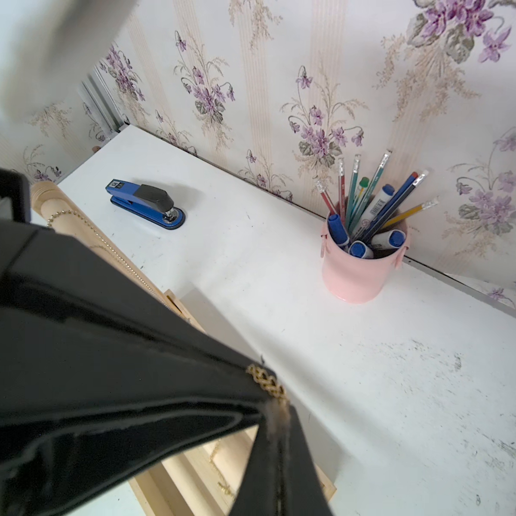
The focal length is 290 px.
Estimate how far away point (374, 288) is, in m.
0.386
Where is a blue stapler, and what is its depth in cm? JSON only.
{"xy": [142, 199], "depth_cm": 47.6}
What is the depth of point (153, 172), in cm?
57.8
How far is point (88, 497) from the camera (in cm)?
7.8
